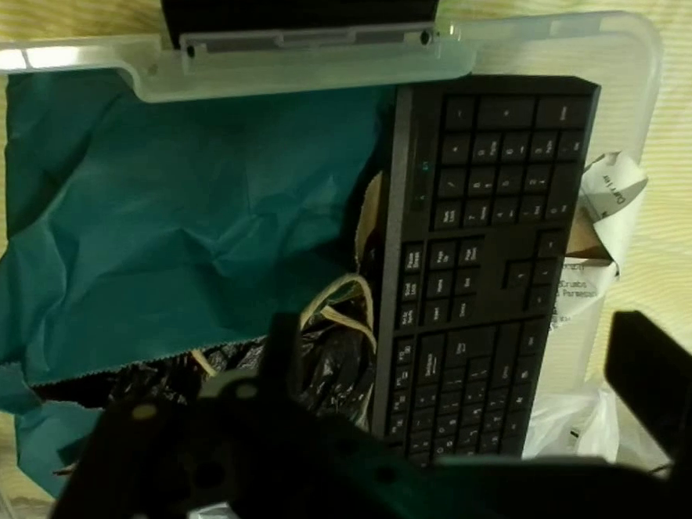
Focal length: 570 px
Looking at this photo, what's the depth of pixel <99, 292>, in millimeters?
It's about 297 mm away.

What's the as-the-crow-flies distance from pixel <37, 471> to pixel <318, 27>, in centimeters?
Estimated: 27 cm.

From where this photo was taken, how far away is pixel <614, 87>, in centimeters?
Looks like 32 cm.

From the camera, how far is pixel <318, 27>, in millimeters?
It's 251 mm away.

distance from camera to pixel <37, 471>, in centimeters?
Roughly 31 cm from the viewpoint.

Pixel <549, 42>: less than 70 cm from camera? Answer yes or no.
yes

